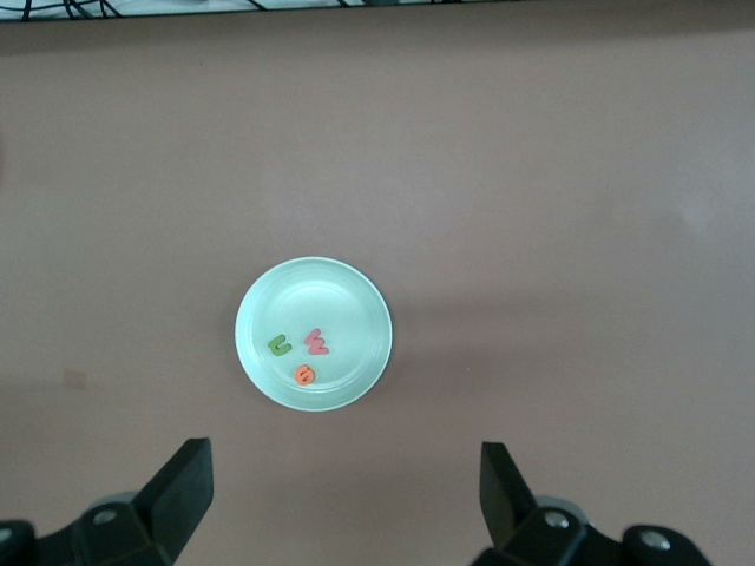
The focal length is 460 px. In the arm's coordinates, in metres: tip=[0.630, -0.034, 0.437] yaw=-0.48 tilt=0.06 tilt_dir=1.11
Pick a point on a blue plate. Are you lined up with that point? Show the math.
Blue plate: at (313, 321)
Going straight down, the gripper lands at: (369, 312)
Gap right in the image ≈ -0.074 m
Gap up in the image ≈ -0.011 m
Image right, in the arm's axes = (cos(yaw), sin(yaw)) = (cos(-0.48), sin(-0.48)) = (0.887, -0.462)
Image up, in the arm's axes = (-sin(yaw), cos(yaw)) = (0.462, 0.887)
Move = gap right × image right + gap up × image up = -0.074 × (0.887, -0.462) + (-0.011) × (0.462, 0.887) = (-0.071, 0.024) m
Target = tip + move = (0.630, -0.034) + (-0.071, 0.024) = (0.559, -0.010) m
Length of the move = √((-0.071)² + 0.024²) = 0.075 m
Lined up (within 0.02 m)? 0.075 ≥ 0.02, so no
